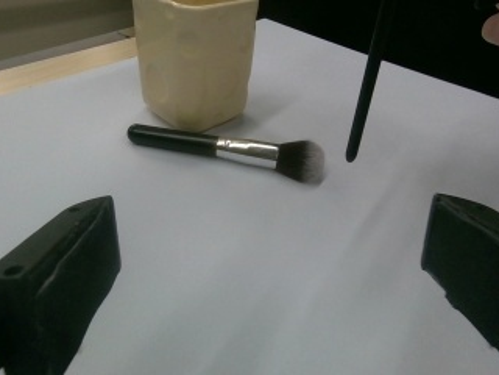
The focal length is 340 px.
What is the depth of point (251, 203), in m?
0.252
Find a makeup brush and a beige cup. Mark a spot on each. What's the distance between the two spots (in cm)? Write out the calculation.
Makeup brush: pixel (295, 158), depth ≈ 26.8 cm
Beige cup: pixel (194, 33), depth ≈ 24.2 cm
Difference across the image ≈ 11.7 cm
Depth difference = 26.8 − 24.2 = 2.6 cm
Distance = √(difference across the image² + depth difference²) = √(11.7² + 2.6²) = 12.0 cm
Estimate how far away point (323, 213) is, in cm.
25.2
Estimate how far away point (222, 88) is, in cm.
28.8
